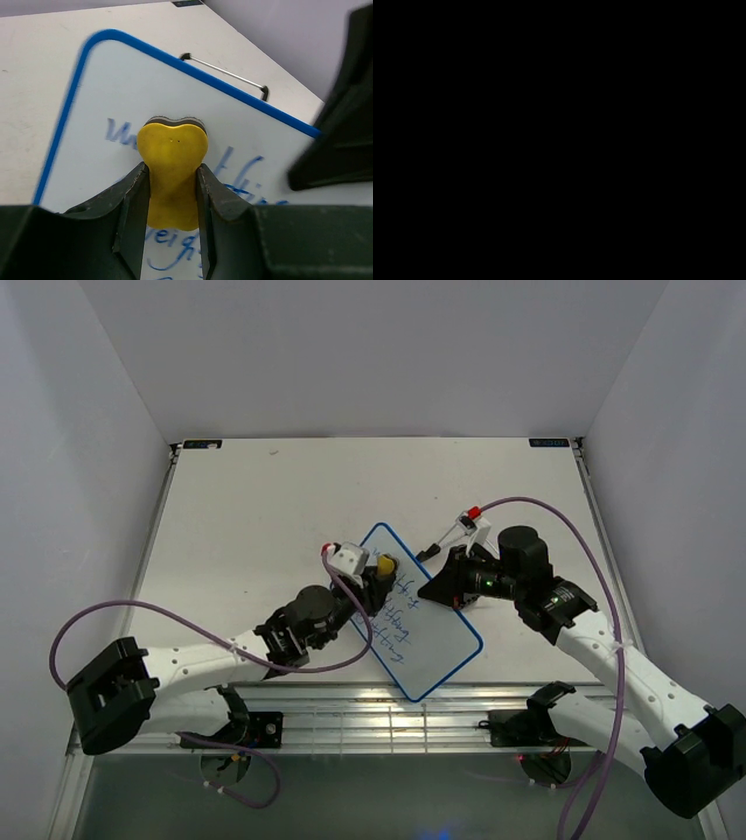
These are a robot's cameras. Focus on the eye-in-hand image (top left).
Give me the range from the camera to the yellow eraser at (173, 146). 12.5 cm
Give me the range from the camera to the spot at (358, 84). 13.3 cm
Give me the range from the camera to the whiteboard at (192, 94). 13.8 cm
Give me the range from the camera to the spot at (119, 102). 14.0 cm
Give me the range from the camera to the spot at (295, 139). 14.3 cm
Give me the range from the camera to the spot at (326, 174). 14.2 cm
